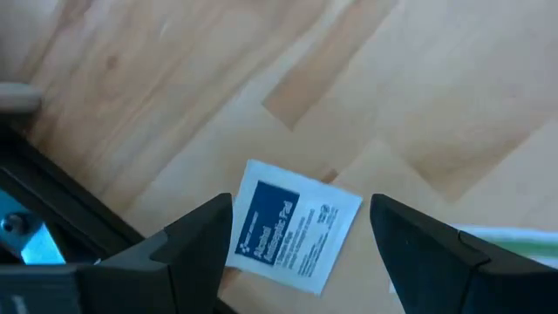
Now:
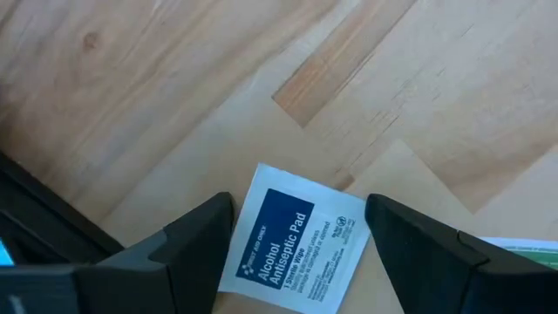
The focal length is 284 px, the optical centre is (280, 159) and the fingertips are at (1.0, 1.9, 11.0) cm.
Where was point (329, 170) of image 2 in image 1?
[317, 165]
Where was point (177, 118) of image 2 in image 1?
[183, 122]
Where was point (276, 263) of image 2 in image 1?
[269, 243]
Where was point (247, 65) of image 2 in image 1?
[239, 78]
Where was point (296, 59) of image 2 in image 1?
[281, 71]
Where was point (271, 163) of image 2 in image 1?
[262, 159]
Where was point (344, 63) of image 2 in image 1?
[325, 71]
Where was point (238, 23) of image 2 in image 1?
[232, 45]
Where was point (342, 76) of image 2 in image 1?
[323, 83]
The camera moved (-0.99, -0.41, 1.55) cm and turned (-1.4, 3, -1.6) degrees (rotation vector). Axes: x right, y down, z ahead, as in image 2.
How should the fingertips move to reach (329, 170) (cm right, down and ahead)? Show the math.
In image 1: (317, 165)
Lens distortion: small
Without the rotation = (317, 165) rotated by (1.4, -3, 1.6) degrees = (302, 159)
Disparity in x = 302 − 329 = -27 px
Pixels from centre = 302 − 280 = 22 px
Depth = (focal length × move right − pixels from centre × move ahead) / disparity = (284 × (-0.99) − 22 × 1.55) / (-27) = (-281.16 − 34.1) / (-27) = -315.26 / (-27) = 11.7 cm
Right of the camera = (x − centre x) × depth / focal length = (329 − 280) × 11.7 / 284 = 2.0 cm
Down from the camera = (y − centre y) × depth / focal length = (170 − 159) × 11.7 / 284 = 0.5 cm
Offset = (right, down, depth) − fingertips = (2.0, 0.5, 11.7) − (1.0, 1.9, 11.0) = (1.0, -1.4, 0.7) cm
Between the fingers? maybe
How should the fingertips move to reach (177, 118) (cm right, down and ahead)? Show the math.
In image 1: (183, 122)
Lens distortion: small
Without the rotation = (183, 122) rotated by (1.4, -3, 1.6) degrees = (167, 111)
Disparity in x = 167 − 177 = -10 px
Pixels from centre = 167 − 280 = -113 px
Depth = (focal length × move right − pixels from centre × move ahead) / disparity = (284 × (-0.99) − (-113) × 1.55) / (-10) = (-281.16 − (-175.15)) / (-10) = -106.01 / (-10) = 10.6 cm
Right of the camera = (x − centre x) × depth / focal length = (177 − 280) × 10.6 / 284 = -3.8 cm
Down from the camera = (y − centre y) × depth / focal length = (118 − 159) × 10.6 / 284 = -1.5 cm
Offset = (right, down, depth) − fingertips = (-3.8, -1.5, 10.6) − (1.0, 1.9, 11.0) = (-4.8, -3.4, -0.4) cm
Between the fingers? no
